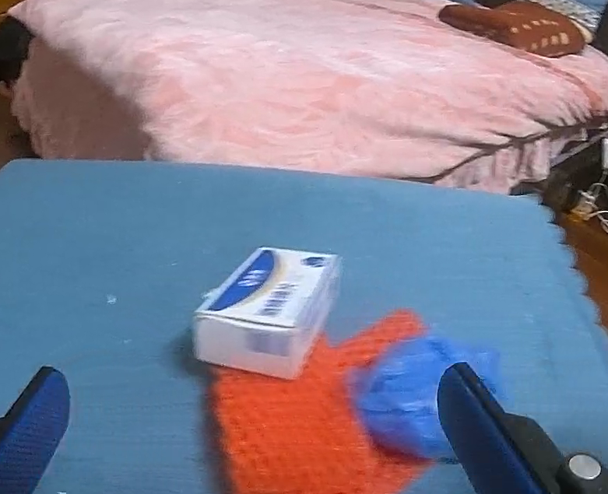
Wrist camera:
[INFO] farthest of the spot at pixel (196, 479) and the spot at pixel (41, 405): The spot at pixel (196, 479).
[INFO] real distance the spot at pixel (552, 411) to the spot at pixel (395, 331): 12.2cm.
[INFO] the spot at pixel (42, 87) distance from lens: 112.8cm.
